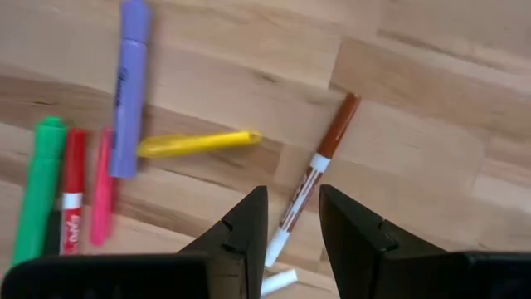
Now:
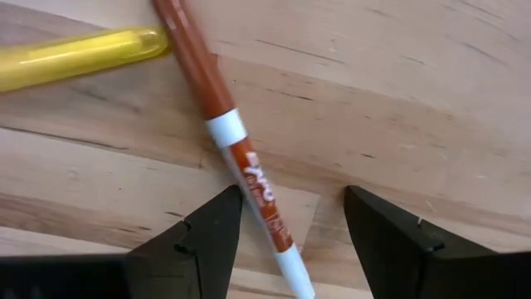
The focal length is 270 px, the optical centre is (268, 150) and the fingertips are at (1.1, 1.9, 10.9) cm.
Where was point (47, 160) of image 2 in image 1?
[189, 190]
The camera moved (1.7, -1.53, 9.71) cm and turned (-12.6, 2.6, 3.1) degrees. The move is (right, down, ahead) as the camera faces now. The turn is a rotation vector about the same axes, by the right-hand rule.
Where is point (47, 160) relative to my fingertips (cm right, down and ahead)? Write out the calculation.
Match in image 1: (189, 190)
Lens distortion: small
Corrected for the turn = (189, 190) rotated by (12.6, -2.6, -3.1) degrees = (177, 135)
Disparity in x = 177 - 47 = 130 px
Pixels from centre = 177 - 268 = -91 px
Depth = (focal length × move right - pixels from centre × move ahead) / disparity = (270 × 1.7 - (-91) × 9.71) / 130 = (459 - (-883.61)) / 130 = 1342.61 / 130 = 10.3 cm
Right of the camera ≈ -8.6 cm
Down from the camera ≈ 0.4 cm
From the fingertips = (right, down, depth) - fingertips = (-8.6, 0.4, 10.3) - (1.1, 1.9, 10.9) = (-9.7, -1.5, -0.6) cm
Would the fingertips close on that exact spot? no
